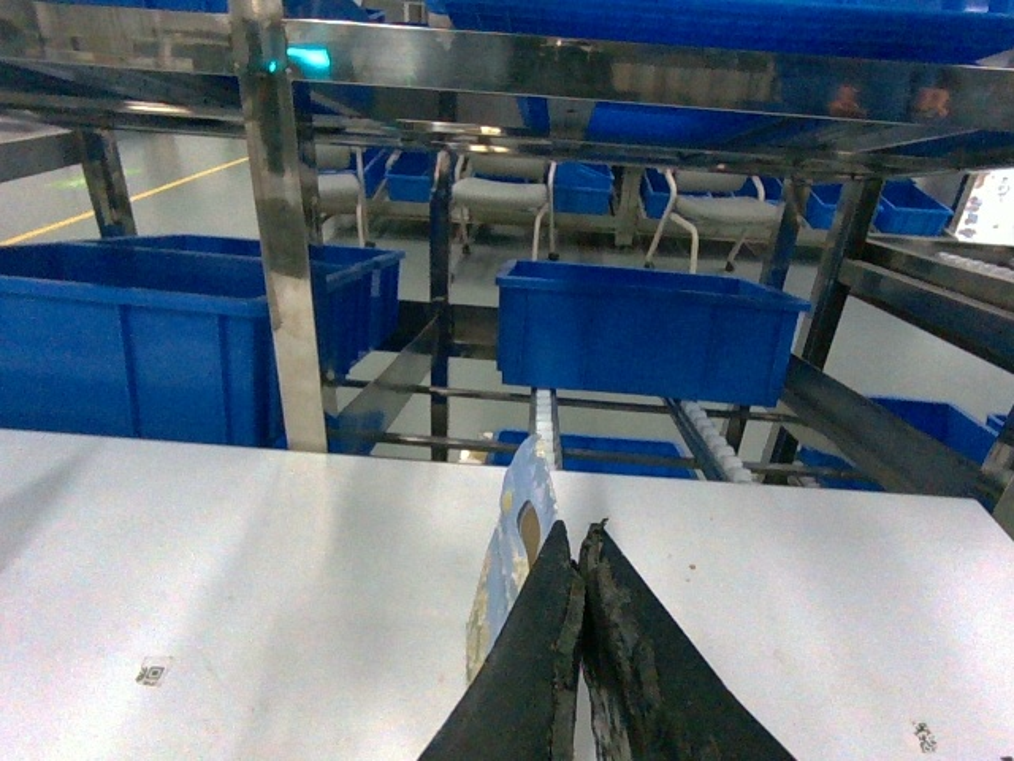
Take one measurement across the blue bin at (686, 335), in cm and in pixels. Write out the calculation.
Real span ≈ 44.9 cm
Edge pixels: (499, 321), (790, 344)
Span in pixels = √((790 − 499)² + (344 − 321)²) = 292 px
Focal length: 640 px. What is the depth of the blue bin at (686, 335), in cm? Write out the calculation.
Depth = focal length × real span ÷ span in pixels = 640 × 44.9 ÷ 292 = 98.4 cm
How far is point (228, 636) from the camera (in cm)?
40.8
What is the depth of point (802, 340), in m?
1.247
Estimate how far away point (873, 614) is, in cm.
45.9
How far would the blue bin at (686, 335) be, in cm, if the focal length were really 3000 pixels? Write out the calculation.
Depth = focal length × real span ÷ span in pixels = 3000 × 44.9 ÷ 292 = 461.3 cm
